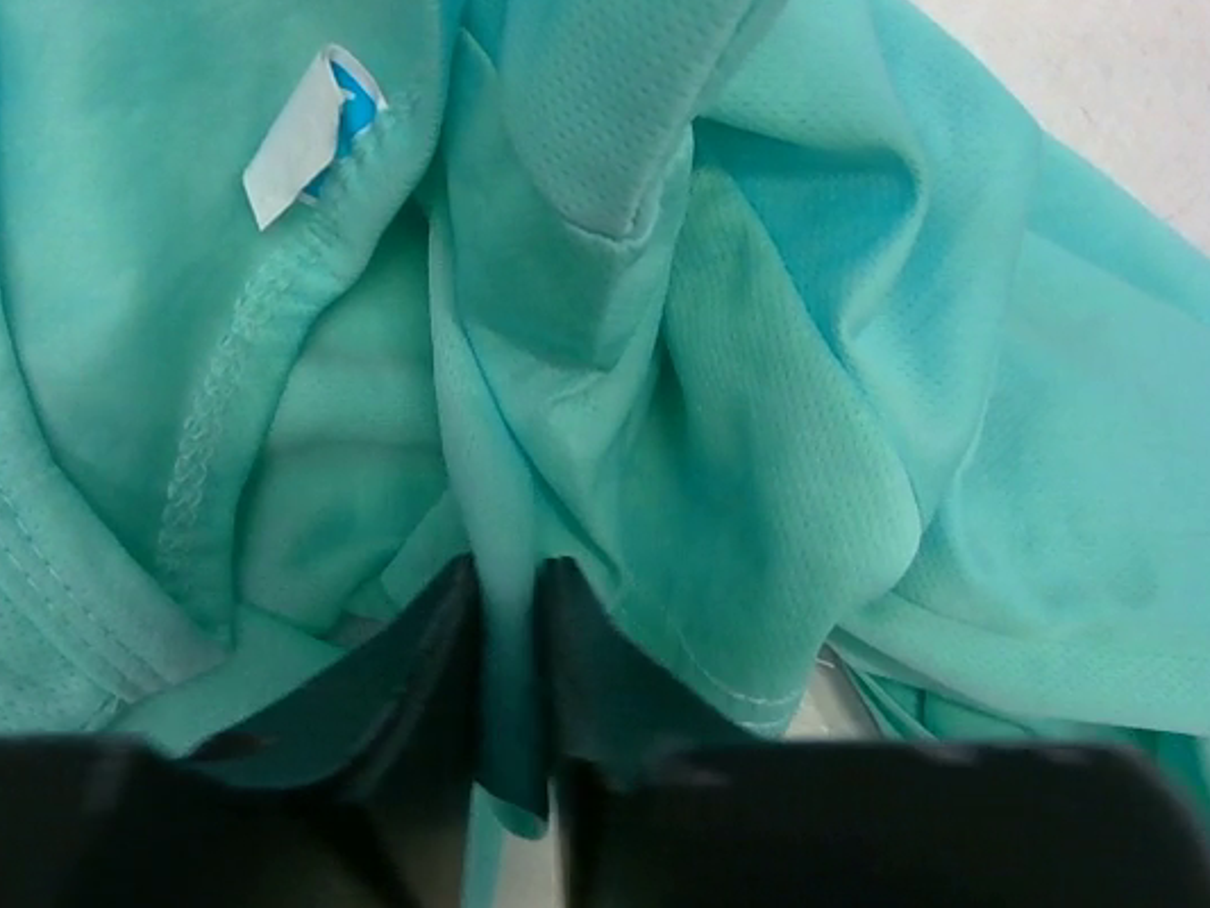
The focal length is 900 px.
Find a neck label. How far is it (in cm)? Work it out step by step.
Location: (309, 141)
Edge pixels: (253, 211), (362, 66)
Size in the image = sqrt((362 - 253)**2 + (211 - 66)**2) = 181 px
Real size ~ 2.7 cm
Distance from the camera = focal length * real size / size in the image = 900 * 2.7 / 181 = 13.4 cm
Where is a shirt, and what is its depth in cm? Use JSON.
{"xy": [779, 366], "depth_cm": 12.9}
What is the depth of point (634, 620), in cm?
14.8
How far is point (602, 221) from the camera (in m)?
0.098
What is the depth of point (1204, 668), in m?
0.161
